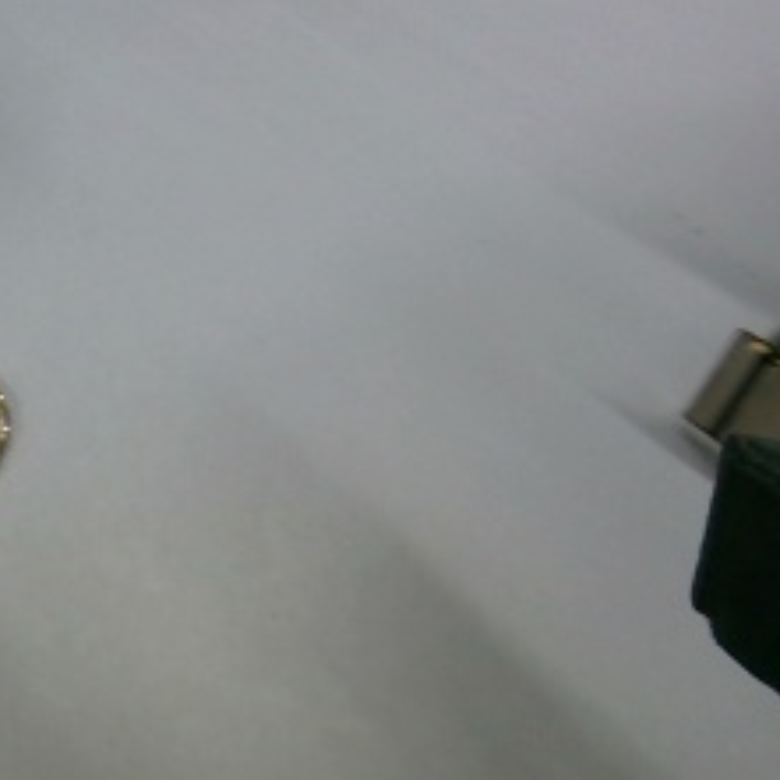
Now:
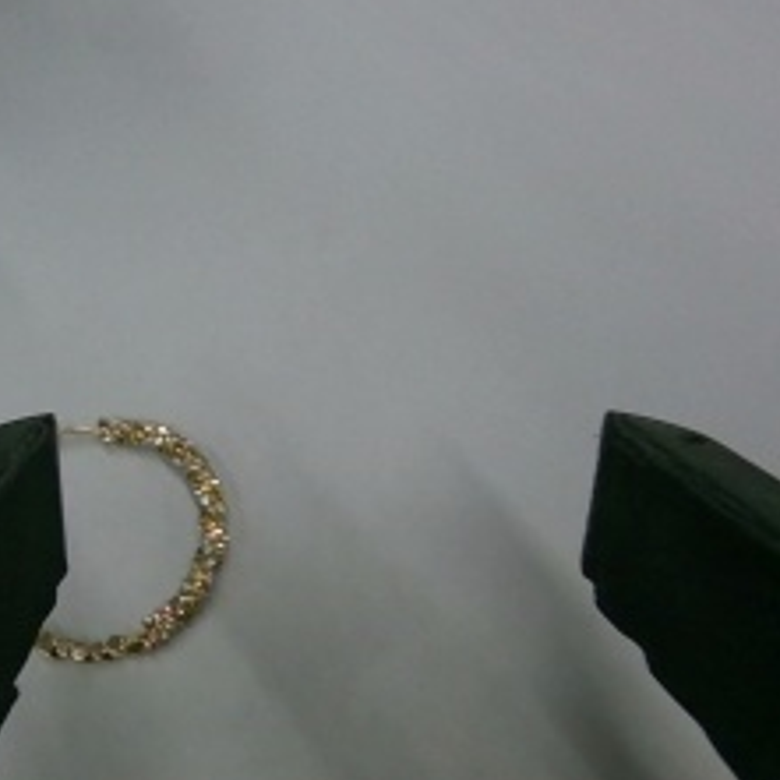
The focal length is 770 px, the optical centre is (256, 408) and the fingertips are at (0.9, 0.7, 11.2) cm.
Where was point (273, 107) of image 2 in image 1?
[61, 148]
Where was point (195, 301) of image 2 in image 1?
out of view
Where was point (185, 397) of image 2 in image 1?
out of view
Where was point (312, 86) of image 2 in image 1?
[90, 130]
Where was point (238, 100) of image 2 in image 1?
[35, 145]
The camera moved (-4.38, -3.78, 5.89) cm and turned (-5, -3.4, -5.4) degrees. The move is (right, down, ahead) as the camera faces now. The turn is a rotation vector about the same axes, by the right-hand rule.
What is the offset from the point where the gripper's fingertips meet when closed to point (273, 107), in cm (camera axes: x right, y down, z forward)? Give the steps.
In image 1: (61, 148)
Lens distortion: small
Corrected for the turn = (61, 148) rotated by (5, 3.4, 5.4) degrees = (132, 59)
Shift in x = 132 - 273 = -141 px
Pixels from centre = 132 - 256 = -124 px
Depth = (focal length × move right - pixels from centre × move ahead) / shift = (770 × (-4.38) - (-124) × 5.89) / (-141) = (-3372.6 - (-730.36)) / (-141) = -2642.24 / (-141) = 18.7 cm
Right of the camera = (x - centre x) × depth / focal length = (273 - 256) × 18.7 / 770 = 0.4 cm
Down from the camera = (y - centre y) × depth / focal length = (107 - 408) × 18.7 / 770 = -7.3 cm
Offset = (right, down, depth) - fingertips = (0.4, -7.3, 18.7) - (0.9, 0.7, 11.2) = (-0.5, -8.0, 7.5) cm
Is that point where the fingertips would close? no
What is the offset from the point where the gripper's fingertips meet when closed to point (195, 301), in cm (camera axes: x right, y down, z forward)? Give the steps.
In image 1: out of view, so can't triangulate
Depth ≈ 15.8 cm
Right of the camera = (x - centre x) × depth / focal length = (195 - 256) × 15.8 / 770 = -1.3 cm
Down from the camera = (y - centre y) × depth / focal length = (301 - 408) × 15.8 / 770 = -2.2 cm
Offset = (right, down, depth) - fingertips = (-1.3, -2.2, 15.8) - (0.9, 0.7, 11.2) = (-2.2, -2.9, 4.6) cm
Is that point where the fingertips would close? no
